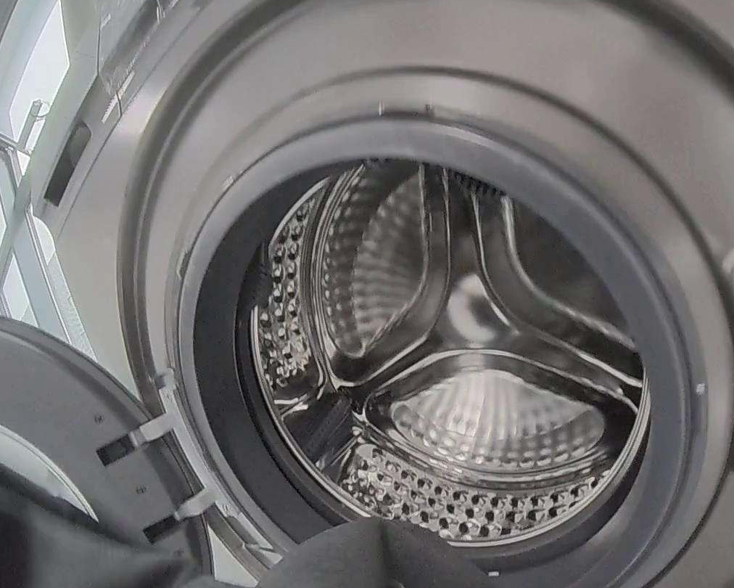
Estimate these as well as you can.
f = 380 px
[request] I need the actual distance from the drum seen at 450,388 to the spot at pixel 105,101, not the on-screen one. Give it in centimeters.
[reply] The distance is about 46.6 centimeters.
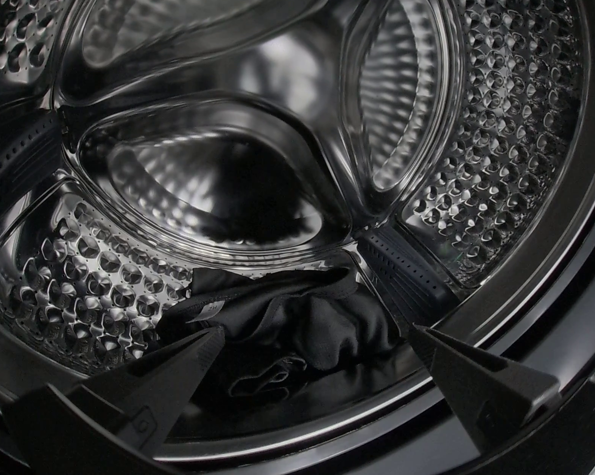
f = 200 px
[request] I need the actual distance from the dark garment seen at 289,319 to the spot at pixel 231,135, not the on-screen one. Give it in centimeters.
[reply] The distance is about 17.2 centimeters.
